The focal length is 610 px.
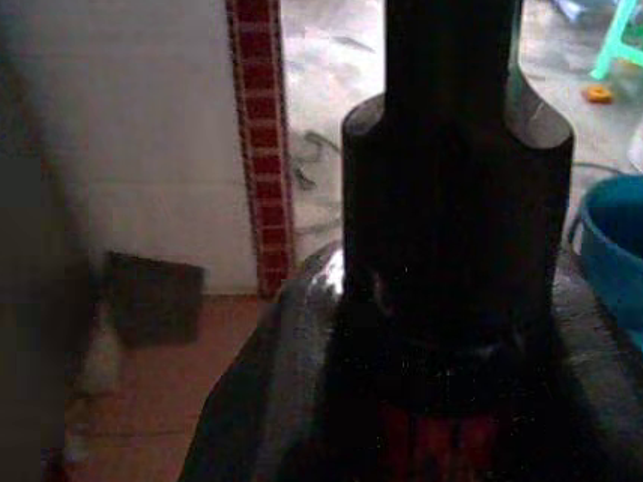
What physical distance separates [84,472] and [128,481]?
6.0 cm

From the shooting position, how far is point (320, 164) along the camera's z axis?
133.8 cm

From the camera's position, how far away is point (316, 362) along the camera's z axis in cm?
6.4

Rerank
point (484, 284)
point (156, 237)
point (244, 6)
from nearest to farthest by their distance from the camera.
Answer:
1. point (484, 284)
2. point (244, 6)
3. point (156, 237)

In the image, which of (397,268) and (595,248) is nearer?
(397,268)

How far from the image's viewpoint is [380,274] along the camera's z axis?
0.206 ft

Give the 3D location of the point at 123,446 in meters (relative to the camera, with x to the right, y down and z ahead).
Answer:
(-0.254, 0.267, 0.829)

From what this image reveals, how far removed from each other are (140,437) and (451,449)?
84.1cm

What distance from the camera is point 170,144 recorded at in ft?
2.855

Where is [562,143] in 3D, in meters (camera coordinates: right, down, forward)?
(0.024, -0.010, 0.058)

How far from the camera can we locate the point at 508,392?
6.4 centimetres

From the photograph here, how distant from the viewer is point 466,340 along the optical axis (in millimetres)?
62

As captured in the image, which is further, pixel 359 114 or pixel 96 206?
pixel 96 206

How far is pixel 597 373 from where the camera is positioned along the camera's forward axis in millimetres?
58

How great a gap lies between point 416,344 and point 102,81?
84.0cm

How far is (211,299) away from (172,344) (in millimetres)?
104

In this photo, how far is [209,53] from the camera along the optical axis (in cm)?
79.8

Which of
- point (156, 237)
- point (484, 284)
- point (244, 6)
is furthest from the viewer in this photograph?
point (156, 237)

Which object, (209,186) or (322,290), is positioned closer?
(322,290)

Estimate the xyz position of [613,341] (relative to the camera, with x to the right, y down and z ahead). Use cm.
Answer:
(3.0, 1.0, 6.0)

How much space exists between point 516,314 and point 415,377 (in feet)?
0.041

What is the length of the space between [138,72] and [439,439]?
82.2 cm

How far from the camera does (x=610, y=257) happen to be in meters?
0.803
